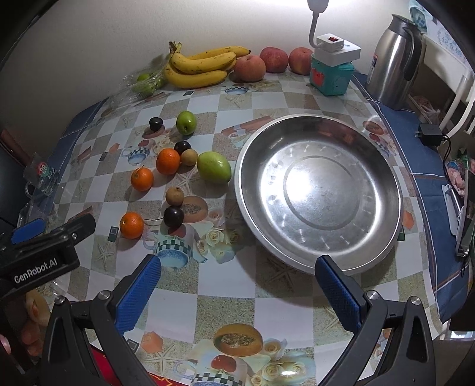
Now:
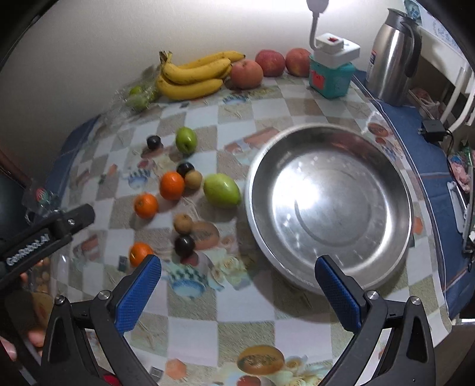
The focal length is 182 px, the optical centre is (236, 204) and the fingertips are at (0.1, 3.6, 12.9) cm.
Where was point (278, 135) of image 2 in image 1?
[272, 122]
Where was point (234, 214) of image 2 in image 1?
[223, 190]
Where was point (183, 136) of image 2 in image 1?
[183, 118]
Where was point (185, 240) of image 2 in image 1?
[174, 211]
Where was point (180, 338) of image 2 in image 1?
[159, 310]
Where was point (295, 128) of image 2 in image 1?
[289, 117]
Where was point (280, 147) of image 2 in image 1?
[273, 132]
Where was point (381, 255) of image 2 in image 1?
[368, 243]
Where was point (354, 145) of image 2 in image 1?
[344, 135]
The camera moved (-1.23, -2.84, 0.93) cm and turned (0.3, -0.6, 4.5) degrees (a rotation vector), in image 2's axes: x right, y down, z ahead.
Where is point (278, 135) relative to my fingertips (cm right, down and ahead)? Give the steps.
Same point in image 1: (272, 122)
Lens distortion: too large to triangulate
Depth ≈ 23.6 cm
Right of the camera ≈ 5.9 cm
Down from the camera ≈ -9.6 cm
Offset = (right, down, depth) - fingertips = (5.9, -9.6, 23.6) - (0.1, 3.6, 12.9) = (5.8, -13.2, 10.7) cm
Is that point where the fingertips would close? no
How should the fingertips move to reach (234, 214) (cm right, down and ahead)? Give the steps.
Same point in image 1: (223, 190)
Lens distortion: small
Corrected for the turn = (223, 190) rotated by (-0.3, 0.6, -4.5) degrees = (224, 192)
Disparity in y = 192 - 214 = -22 px
Pixels from centre = 192 - 204 = -12 px
Depth = (focal length · move down - pixels from centre · move ahead) / disparity = (182 · (-2.84) - (-12) · 0.93) / (-22) = (-516.88 - (-11.16)) / (-22) = -505.72 / (-22) = 23.0 cm
Right of the camera = (x - centre x) · depth / focal length = (234 - 236) · 23.0 / 182 = -0.3 cm
Down from the camera = (y - centre y) · depth / focal length = (214 - 204) · 23.0 / 182 = 1.3 cm
Offset = (right, down, depth) - fingertips = (-0.3, 1.3, 23.0) - (0.1, 3.6, 12.9) = (-0.4, -2.3, 10.1) cm
Is that point where the fingertips would close? no
